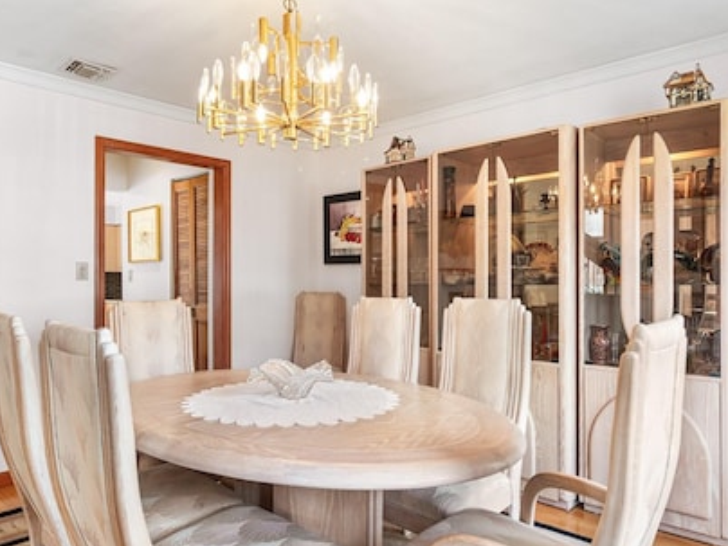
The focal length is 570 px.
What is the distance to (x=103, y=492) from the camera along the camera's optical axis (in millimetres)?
1097

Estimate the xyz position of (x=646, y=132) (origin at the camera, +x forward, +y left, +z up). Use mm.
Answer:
(2735, -1351, 672)

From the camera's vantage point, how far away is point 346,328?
14.1 ft

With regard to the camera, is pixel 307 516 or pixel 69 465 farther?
pixel 307 516

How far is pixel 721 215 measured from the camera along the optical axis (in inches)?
98.0

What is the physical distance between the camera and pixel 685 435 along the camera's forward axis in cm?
255

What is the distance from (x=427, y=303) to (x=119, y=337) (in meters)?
1.77

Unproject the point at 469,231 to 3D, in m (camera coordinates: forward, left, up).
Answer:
(3.39, -0.63, 0.25)

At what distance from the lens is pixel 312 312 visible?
4.26 metres

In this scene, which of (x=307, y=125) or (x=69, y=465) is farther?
(x=307, y=125)

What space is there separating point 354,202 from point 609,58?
2.04m

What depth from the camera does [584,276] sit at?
9.62ft

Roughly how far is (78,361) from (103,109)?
2.93 m

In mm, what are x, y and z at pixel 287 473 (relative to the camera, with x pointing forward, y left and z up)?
(1267, 172, -450)

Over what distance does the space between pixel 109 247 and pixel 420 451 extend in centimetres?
569

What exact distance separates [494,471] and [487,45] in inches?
89.6

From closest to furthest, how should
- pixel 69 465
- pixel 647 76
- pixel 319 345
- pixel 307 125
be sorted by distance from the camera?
pixel 69 465 → pixel 307 125 → pixel 647 76 → pixel 319 345

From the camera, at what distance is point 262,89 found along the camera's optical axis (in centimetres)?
191

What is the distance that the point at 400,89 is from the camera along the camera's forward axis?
353cm

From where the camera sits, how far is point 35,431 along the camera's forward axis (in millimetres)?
1458

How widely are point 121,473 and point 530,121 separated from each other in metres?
3.15

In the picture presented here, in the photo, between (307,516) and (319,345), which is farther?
(319,345)

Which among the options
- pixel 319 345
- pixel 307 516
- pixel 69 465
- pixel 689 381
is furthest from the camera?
pixel 319 345
